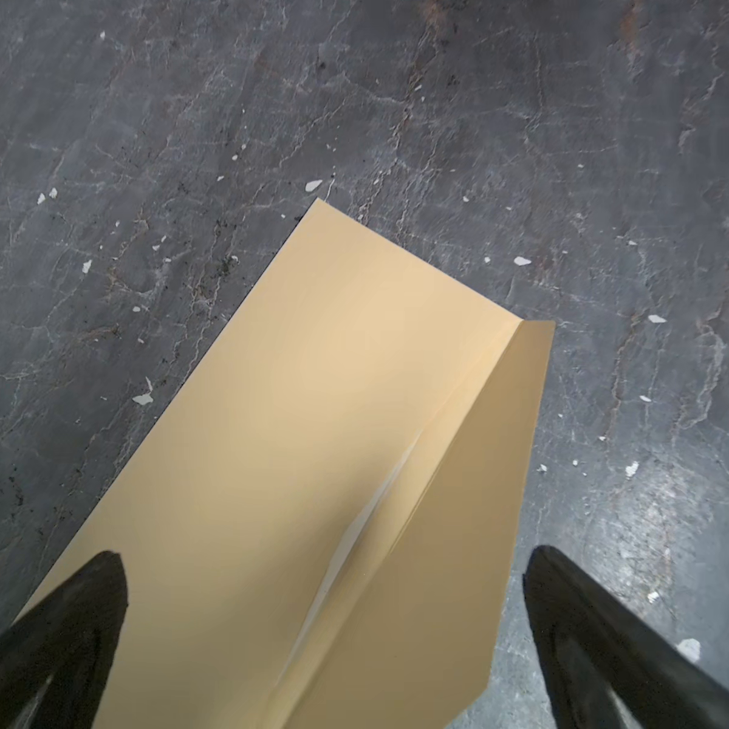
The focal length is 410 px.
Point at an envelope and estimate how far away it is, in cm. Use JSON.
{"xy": [308, 514], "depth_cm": 16.3}
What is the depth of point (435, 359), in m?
0.17
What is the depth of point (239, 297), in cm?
19.4
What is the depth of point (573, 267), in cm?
17.8
